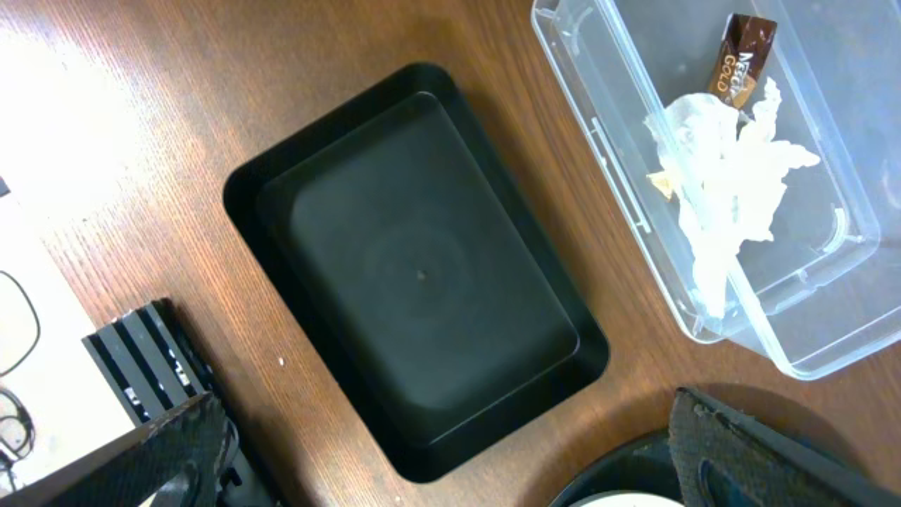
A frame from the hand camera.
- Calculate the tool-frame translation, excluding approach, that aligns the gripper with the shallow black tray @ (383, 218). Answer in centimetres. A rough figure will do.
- 5 centimetres to the left; 6 centimetres down
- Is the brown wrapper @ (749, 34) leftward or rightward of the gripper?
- right
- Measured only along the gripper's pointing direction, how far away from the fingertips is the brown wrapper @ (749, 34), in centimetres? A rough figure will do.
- 32 centimetres
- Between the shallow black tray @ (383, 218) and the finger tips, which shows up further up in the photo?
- the shallow black tray @ (383, 218)
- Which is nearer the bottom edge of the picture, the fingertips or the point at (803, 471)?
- the point at (803, 471)
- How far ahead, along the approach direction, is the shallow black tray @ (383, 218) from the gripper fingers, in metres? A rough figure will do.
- 0.27 metres
